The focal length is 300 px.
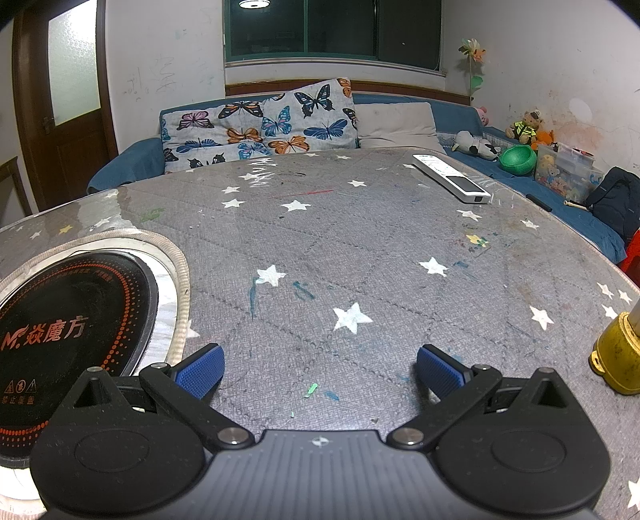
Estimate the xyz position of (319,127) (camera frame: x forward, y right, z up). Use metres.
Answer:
(1.551, -0.003, 0.850)

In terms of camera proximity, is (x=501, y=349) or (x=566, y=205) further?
(x=566, y=205)

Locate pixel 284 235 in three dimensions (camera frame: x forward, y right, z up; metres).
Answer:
(0.257, -0.032, 0.036)

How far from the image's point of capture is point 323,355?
6.18 inches

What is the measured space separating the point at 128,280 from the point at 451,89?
10.355 feet

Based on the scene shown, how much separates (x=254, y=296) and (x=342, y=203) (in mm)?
162

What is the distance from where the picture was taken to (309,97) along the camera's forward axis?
4.917 feet

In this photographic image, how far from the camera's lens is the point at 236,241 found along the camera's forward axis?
0.820ft

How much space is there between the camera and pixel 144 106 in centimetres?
141.9

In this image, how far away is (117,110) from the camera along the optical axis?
53.51 inches

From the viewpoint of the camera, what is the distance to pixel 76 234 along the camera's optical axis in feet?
0.902

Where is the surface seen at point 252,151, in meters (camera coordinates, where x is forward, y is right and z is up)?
(1.466, -0.366, 0.673)

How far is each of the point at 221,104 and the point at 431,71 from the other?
2.152 meters

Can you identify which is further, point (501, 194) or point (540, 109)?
point (540, 109)

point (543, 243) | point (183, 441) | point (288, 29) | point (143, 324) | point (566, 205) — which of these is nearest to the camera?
point (183, 441)

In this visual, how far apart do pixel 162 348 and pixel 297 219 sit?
0.173 m

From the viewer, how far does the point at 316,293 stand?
7.75 inches

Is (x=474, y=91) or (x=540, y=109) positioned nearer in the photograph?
(x=540, y=109)

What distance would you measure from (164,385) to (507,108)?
2637mm

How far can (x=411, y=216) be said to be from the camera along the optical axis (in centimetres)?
29.0

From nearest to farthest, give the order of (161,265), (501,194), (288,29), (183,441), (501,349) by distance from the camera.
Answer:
(183,441) → (501,349) → (161,265) → (501,194) → (288,29)

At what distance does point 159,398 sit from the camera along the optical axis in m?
0.067

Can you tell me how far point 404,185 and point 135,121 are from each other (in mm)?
1920
